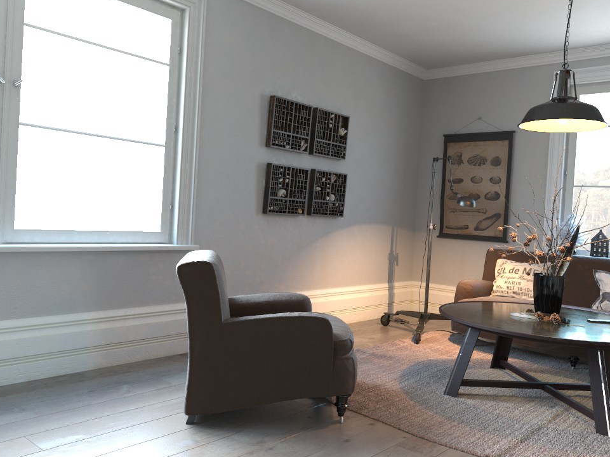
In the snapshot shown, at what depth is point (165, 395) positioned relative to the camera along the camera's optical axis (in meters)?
3.09

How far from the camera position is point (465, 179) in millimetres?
6000

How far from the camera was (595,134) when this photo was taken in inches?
207

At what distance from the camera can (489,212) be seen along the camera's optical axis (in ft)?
19.1

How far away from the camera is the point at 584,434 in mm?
2832

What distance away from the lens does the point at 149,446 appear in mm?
2428

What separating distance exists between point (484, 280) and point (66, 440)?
3.81 metres

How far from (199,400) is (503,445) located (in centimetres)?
143

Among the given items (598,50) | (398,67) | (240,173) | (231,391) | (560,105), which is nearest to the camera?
(231,391)

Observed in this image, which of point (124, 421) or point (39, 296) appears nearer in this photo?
point (124, 421)

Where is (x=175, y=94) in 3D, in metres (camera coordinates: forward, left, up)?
(3.93, 0.91, 0.94)

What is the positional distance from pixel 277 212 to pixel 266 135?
638 mm

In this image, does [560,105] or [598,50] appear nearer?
[560,105]

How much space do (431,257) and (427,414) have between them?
3.43 meters

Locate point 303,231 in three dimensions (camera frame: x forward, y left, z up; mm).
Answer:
(4984, 11, -22)

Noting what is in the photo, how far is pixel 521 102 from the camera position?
223 inches

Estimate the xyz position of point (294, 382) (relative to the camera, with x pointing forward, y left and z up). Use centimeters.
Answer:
(272, 5, -74)

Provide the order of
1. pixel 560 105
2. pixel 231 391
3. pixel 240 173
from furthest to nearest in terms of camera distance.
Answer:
pixel 240 173, pixel 560 105, pixel 231 391

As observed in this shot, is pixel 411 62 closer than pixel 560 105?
No

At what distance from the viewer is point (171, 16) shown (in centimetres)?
387

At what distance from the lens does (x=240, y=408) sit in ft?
8.87

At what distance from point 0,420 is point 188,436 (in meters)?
0.88

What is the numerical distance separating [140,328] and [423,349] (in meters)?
2.17
